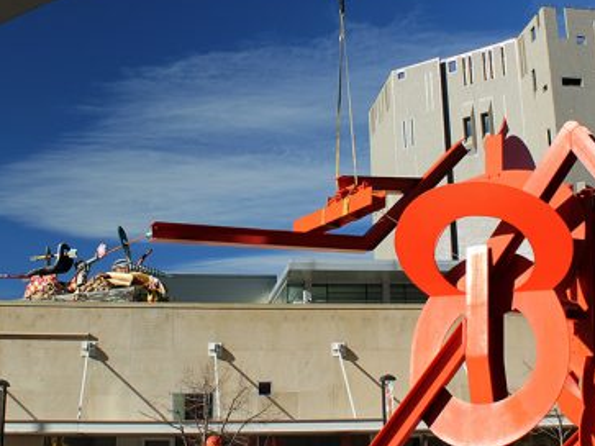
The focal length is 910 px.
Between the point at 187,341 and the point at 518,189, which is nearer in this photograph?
the point at 518,189

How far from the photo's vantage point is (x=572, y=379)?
15143mm

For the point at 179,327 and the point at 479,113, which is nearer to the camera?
the point at 179,327

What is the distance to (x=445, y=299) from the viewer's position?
14282mm

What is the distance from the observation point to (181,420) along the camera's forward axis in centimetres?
3113

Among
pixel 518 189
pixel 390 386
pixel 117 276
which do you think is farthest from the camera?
pixel 117 276

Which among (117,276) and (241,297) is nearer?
(117,276)

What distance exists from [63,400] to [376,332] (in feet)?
36.4

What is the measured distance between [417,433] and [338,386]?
10.4 feet

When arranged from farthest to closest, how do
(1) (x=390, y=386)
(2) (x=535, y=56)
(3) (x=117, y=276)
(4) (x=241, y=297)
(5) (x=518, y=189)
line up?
(2) (x=535, y=56), (4) (x=241, y=297), (3) (x=117, y=276), (1) (x=390, y=386), (5) (x=518, y=189)

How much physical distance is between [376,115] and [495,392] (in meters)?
61.2

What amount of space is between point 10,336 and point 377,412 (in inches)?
509

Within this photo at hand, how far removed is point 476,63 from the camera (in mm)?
64098

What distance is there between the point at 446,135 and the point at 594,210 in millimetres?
49447

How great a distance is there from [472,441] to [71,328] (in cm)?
2145

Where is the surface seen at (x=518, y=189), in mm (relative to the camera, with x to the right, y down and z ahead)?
(3241, -492, 13246)

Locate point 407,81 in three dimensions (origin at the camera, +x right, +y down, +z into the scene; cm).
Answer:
(816, -1052, 6735)

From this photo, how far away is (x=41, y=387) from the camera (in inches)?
1230

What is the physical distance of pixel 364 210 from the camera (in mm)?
16152

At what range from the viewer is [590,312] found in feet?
47.6

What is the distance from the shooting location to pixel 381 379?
32393 millimetres

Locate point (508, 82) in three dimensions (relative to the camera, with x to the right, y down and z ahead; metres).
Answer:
(14.41, -9.55, 61.58)

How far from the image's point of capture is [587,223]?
14.4 m
